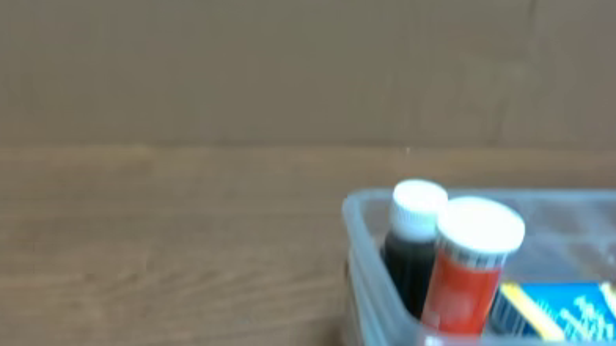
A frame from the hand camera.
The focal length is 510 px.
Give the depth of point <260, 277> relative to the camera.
About 15.5 in.
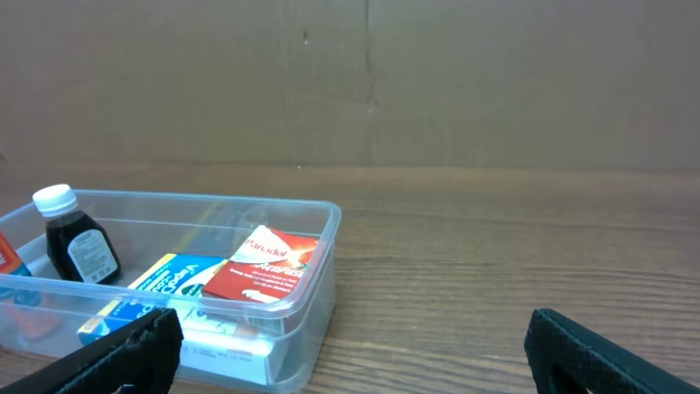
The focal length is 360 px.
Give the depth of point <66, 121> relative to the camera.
About 28.6 in.
